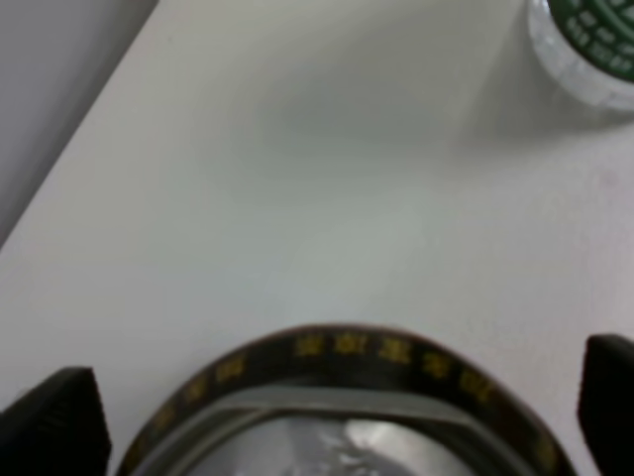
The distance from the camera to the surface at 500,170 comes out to 19 centimetres.
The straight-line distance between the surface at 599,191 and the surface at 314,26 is 11 centimetres.
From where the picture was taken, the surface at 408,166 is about 19 centimetres away.
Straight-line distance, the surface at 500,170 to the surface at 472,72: 3 centimetres.
